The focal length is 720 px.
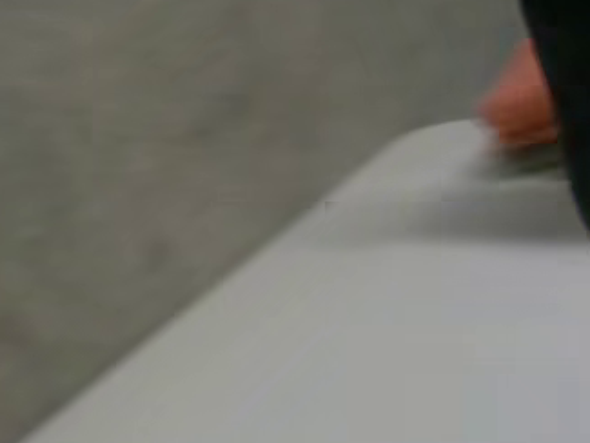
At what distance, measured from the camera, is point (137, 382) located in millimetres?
661

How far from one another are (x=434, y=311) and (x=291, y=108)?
15.63 inches

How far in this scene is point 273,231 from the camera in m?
0.857

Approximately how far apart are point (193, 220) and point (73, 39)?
232mm

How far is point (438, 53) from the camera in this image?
107.5 cm

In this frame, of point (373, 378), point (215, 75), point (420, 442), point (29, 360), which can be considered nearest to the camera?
point (420, 442)

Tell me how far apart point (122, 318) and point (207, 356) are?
12.4cm

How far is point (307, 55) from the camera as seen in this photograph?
90.1 centimetres

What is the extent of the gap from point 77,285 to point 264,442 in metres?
0.286

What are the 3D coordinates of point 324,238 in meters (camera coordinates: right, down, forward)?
(0.030, 0.018, 0.788)

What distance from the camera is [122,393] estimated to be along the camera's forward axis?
653 millimetres

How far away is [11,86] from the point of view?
0.645 meters

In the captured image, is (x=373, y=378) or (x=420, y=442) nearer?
(x=420, y=442)

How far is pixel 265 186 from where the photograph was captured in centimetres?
85.2

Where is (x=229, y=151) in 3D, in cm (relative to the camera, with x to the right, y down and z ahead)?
(-7.6, -8.1, 81.7)

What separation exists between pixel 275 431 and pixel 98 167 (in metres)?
0.338

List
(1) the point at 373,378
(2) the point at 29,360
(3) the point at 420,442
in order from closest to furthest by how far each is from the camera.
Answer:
(3) the point at 420,442, (1) the point at 373,378, (2) the point at 29,360

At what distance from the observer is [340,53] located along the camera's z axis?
3.078ft

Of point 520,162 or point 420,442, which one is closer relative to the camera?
point 420,442

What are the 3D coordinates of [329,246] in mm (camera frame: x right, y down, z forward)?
(34, 25, 762)

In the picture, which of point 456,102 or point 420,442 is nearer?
point 420,442

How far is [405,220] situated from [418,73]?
1.253 feet

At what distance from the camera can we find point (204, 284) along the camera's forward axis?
0.791 meters
